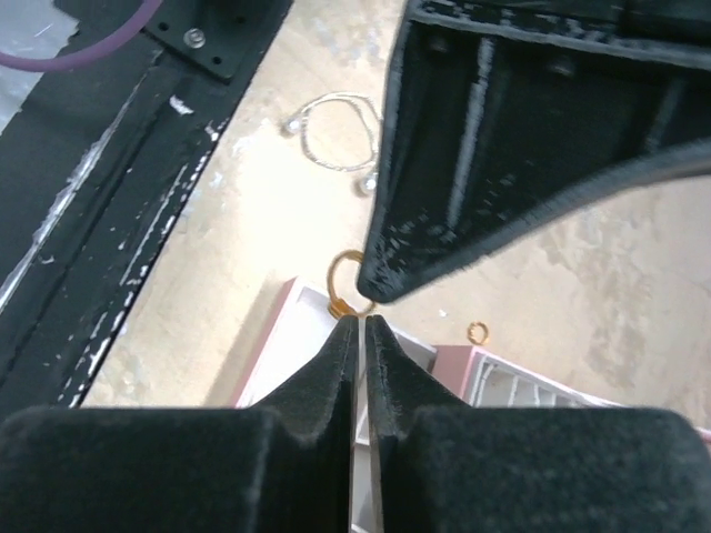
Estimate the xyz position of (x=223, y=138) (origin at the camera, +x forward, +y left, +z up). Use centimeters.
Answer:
(35.8, 9.7, 9.4)

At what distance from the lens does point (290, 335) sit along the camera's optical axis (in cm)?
35.2

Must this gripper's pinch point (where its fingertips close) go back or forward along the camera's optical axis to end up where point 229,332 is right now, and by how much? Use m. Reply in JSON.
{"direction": "forward", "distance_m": 0.191}

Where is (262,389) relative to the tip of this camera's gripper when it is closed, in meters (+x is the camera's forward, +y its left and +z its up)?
(0.189, 0.067, -0.068)

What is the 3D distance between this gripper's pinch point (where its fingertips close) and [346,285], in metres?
0.233

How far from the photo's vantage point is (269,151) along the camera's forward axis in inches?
14.61

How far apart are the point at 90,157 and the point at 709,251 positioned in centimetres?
68.5

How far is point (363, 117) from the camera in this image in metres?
0.409

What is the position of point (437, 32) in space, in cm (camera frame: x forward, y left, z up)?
(11.7, -2.0, 5.7)

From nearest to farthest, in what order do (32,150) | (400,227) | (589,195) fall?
(589,195), (400,227), (32,150)

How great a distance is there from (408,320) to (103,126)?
263mm

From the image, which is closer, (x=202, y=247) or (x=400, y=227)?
(x=400, y=227)

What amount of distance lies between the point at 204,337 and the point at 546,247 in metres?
0.335

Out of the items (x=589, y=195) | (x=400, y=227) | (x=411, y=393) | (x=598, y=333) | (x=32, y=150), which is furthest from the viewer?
(x=598, y=333)

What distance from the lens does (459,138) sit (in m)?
0.124

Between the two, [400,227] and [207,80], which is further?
[207,80]

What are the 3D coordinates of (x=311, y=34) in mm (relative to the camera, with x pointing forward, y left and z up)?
(400, 36, 191)

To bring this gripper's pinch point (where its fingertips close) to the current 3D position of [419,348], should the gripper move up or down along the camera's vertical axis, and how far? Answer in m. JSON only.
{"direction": "down", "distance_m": 0.045}

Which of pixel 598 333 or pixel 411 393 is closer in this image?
pixel 411 393

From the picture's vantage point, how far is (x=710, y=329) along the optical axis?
1.894 feet

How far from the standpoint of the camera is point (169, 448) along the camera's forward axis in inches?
1.29

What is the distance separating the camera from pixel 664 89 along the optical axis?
3.80 inches

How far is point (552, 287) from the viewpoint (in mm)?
474

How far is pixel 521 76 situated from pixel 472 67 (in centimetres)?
1.2

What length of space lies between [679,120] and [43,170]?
1.085 feet

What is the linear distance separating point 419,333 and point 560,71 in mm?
312

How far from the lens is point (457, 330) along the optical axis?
42.0cm
